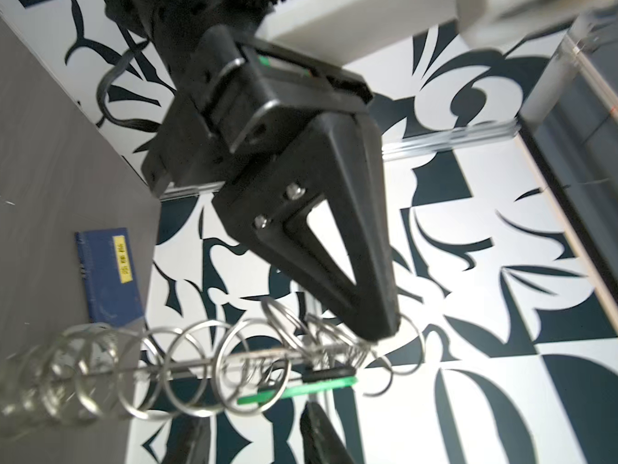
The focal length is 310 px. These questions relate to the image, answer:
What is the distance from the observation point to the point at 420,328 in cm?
66.8

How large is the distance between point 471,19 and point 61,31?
2.274 ft

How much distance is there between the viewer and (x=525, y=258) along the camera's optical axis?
0.722 m

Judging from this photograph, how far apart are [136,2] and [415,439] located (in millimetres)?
687

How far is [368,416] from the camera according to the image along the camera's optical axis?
1.970ft

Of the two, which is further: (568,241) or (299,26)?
(568,241)

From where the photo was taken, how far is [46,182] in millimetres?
441

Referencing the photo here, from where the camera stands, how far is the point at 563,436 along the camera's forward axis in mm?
573

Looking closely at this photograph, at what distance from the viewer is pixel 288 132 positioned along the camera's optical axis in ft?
0.339

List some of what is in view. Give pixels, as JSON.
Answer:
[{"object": "key", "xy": [296, 390]}]

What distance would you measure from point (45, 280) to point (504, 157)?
1004mm

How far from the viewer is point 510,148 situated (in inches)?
33.90

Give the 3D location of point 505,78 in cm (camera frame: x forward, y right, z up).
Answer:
(75.5, 41.0, 30.9)

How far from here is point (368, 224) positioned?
116mm

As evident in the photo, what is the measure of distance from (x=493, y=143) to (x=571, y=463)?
25.06 inches

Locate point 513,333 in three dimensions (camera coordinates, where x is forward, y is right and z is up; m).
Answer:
(0.653, 0.379, -0.183)

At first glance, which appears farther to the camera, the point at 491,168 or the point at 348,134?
the point at 491,168

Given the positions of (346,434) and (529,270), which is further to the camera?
(529,270)
